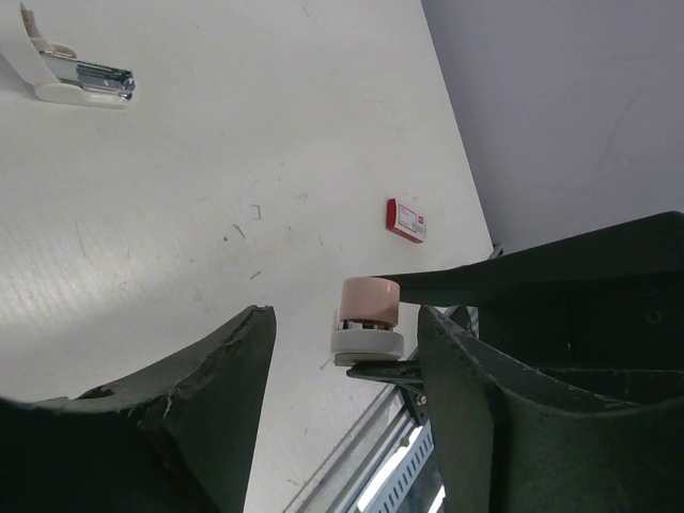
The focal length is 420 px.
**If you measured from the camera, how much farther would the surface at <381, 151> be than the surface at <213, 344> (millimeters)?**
424 mm

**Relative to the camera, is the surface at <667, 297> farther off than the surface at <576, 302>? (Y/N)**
N

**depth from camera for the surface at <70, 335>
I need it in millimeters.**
257 mm

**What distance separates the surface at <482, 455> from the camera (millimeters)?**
76 mm

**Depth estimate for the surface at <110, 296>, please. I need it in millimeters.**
276 mm

